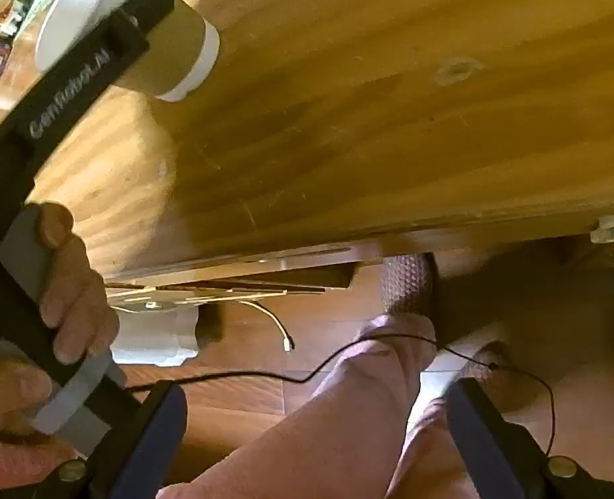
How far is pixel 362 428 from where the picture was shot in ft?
1.30

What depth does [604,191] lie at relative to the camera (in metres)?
0.11

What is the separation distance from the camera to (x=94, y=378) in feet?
0.48

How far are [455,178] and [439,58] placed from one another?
1.97 inches

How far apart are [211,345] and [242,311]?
0.524ft

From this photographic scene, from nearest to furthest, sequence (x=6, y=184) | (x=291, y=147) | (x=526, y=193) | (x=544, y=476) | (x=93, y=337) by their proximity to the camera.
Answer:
1. (x=544, y=476)
2. (x=6, y=184)
3. (x=526, y=193)
4. (x=93, y=337)
5. (x=291, y=147)

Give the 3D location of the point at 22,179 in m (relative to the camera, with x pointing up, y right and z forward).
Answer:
(0.020, -0.078, 0.092)

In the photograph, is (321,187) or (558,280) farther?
(558,280)

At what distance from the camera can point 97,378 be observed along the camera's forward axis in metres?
0.15

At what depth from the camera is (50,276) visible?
13.0 centimetres

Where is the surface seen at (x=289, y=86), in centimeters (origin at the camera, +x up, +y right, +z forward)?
(7.4, -0.8, 17.6)

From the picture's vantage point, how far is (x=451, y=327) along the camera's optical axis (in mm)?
836

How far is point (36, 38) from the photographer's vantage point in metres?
0.42

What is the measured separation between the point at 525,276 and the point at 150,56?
81.1 cm

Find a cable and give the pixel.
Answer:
(337, 352)

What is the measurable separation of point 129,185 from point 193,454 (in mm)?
1192

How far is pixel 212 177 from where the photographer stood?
0.19 metres

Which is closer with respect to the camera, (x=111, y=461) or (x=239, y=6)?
(x=111, y=461)
